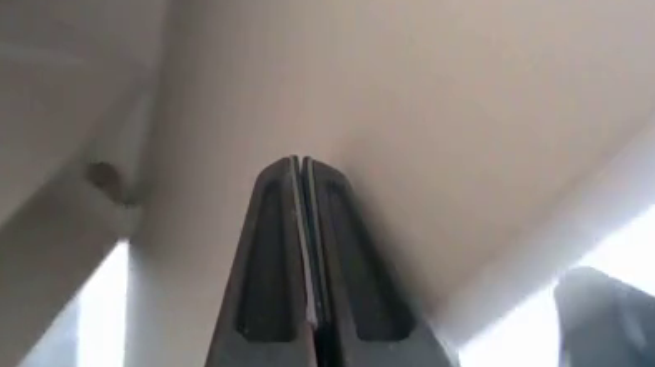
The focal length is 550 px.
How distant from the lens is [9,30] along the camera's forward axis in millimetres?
477

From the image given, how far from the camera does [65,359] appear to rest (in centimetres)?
70.8

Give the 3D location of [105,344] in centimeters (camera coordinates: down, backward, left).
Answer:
(23.2, -74.3, 31.9)

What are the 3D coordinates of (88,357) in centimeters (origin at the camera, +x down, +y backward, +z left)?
(24.5, -72.4, 33.5)

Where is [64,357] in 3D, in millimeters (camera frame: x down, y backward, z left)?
(242, -709, 365)

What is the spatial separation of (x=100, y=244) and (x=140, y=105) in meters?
0.256

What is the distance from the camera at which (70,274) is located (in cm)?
66.3

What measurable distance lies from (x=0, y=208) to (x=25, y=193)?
2.2 centimetres

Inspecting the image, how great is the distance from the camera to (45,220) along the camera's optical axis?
67.2cm

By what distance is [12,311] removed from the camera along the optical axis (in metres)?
0.603

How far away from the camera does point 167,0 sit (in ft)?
1.482

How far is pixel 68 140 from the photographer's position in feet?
1.439

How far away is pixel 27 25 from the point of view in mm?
489

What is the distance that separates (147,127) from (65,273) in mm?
256

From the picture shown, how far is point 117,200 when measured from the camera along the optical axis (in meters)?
0.639
